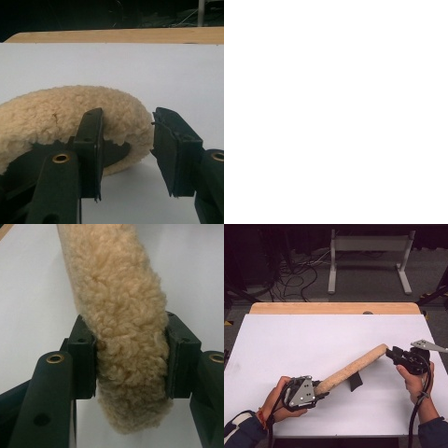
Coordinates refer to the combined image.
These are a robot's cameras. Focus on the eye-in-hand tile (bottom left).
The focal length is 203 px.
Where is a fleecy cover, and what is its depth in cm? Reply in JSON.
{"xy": [120, 317], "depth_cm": 9.1}
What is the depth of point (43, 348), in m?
0.231
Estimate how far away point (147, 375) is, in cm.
9.2
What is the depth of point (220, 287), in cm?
19.9
